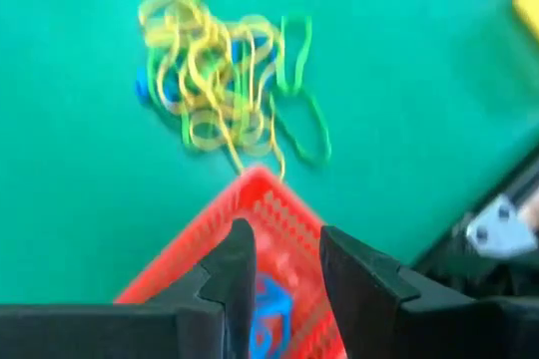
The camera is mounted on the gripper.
1. Forward distance along the approach axis, fingertips to the red basket at (267, 215) (cm)?
Approximately 10.9 cm.
2. Lateral shift needed to align the end effector with the red basket at (267, 215) (cm)?
Probably 0.6 cm left.
